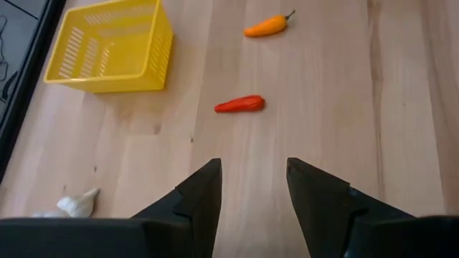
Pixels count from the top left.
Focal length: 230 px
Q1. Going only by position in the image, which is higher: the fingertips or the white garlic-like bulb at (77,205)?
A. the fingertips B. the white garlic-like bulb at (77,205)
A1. A

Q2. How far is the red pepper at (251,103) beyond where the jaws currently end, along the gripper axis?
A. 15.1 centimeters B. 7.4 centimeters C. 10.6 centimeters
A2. A

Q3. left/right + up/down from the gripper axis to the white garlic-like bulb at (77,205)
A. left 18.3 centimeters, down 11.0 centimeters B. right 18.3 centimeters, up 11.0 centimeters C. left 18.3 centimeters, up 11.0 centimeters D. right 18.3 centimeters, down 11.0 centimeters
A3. A

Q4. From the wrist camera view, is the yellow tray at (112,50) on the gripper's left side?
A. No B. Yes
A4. B

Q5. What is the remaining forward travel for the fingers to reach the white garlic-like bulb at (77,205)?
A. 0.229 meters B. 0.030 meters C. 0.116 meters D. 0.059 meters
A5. C

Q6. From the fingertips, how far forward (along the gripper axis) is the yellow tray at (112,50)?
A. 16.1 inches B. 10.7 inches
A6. B

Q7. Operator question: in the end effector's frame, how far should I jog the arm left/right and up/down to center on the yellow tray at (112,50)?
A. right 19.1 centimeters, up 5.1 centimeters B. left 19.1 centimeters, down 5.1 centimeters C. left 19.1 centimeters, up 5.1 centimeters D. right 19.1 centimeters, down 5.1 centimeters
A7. C

